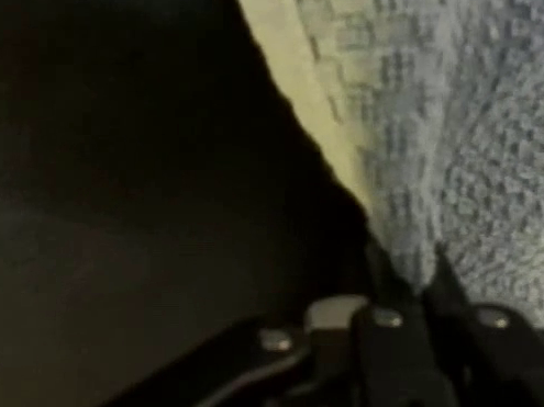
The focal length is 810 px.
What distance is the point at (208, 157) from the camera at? 17.2 cm.
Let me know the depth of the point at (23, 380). 17.9 cm.
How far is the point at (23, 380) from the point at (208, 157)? 6.5 cm.
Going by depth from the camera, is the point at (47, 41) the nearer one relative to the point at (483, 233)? Yes.
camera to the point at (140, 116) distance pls 16.6 cm.
